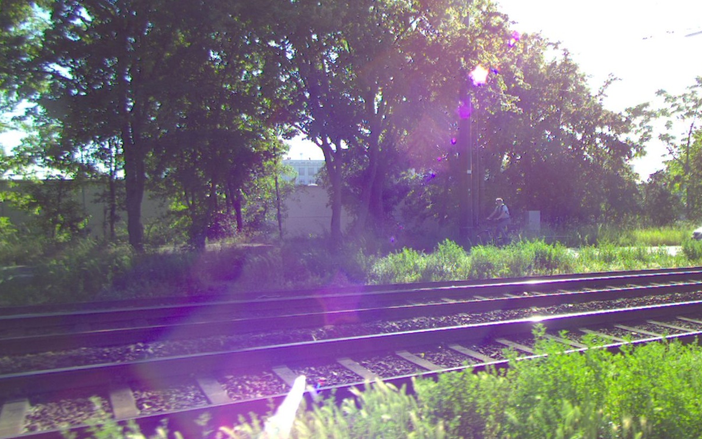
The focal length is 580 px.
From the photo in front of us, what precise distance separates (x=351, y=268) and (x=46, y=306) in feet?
15.7

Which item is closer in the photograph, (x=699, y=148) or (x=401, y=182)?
(x=401, y=182)

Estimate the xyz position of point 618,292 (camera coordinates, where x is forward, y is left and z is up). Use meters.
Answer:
(9.08, -4.37, -1.15)

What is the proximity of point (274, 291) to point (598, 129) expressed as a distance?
102 ft

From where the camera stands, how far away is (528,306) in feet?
25.8

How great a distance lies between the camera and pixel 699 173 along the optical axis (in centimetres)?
4775

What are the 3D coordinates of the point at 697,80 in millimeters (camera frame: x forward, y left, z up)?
(44611, -28438, 10945)

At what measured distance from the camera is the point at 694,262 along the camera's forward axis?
46.8 ft

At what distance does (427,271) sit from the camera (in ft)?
36.4

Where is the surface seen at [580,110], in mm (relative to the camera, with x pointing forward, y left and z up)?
(38121, -15738, 7161)

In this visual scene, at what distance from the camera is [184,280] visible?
943 cm

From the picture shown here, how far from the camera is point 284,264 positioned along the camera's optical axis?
10379 millimetres

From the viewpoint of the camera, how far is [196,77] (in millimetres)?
18056

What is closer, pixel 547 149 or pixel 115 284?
pixel 115 284

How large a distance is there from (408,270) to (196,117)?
788 centimetres

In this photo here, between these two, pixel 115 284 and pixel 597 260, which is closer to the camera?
pixel 115 284

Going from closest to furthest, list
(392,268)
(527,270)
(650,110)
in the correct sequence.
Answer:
(392,268) → (527,270) → (650,110)

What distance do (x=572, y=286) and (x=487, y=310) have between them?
265cm

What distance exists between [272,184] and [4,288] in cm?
2025

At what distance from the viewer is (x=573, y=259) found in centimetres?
1317

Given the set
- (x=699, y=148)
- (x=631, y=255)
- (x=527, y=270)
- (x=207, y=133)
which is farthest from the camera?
(x=699, y=148)

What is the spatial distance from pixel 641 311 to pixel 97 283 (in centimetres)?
786

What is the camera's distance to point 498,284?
10.5 m
